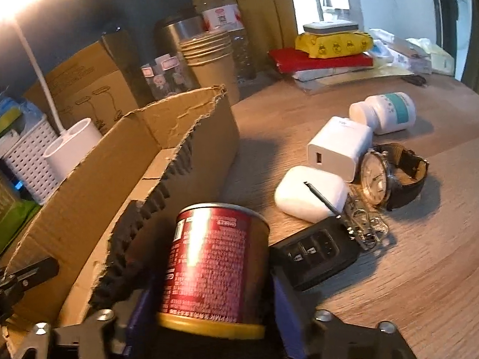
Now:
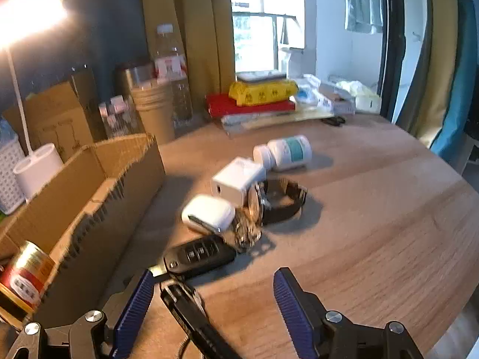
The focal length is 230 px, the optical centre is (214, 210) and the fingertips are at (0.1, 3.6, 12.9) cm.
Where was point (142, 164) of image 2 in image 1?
[212, 121]
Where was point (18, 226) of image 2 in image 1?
[44, 223]
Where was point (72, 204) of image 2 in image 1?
[116, 187]
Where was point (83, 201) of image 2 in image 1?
[131, 183]
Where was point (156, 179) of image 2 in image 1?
[229, 145]
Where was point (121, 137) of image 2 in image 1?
[176, 95]
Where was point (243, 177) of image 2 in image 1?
[352, 141]
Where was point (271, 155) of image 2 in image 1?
[375, 114]
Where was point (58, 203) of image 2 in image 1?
[98, 187]
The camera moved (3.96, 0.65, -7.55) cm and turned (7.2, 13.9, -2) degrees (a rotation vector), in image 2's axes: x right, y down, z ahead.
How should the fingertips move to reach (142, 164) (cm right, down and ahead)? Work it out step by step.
In image 1: (212, 121)
Lens distortion: too large to triangulate
Depth by eye ≈ 25.7 cm
Right of the camera ≈ -8.4 cm
Down from the camera ≈ -5.4 cm
Offset = (right, down, depth) - fingertips = (-8.4, -5.4, 25.7) - (0.1, 3.6, 12.9) = (-8.5, -9.0, 12.8) cm
Between the fingers? no
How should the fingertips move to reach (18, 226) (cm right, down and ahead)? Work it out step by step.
In image 1: (44, 223)
Lens distortion: too large to triangulate
Depth by eye ≈ 19.6 cm
Right of the camera ≈ -23.0 cm
Down from the camera ≈ 1.9 cm
Offset = (right, down, depth) - fingertips = (-23.0, 1.9, 19.6) - (0.1, 3.6, 12.9) = (-23.1, -1.7, 6.7) cm
Between the fingers? no
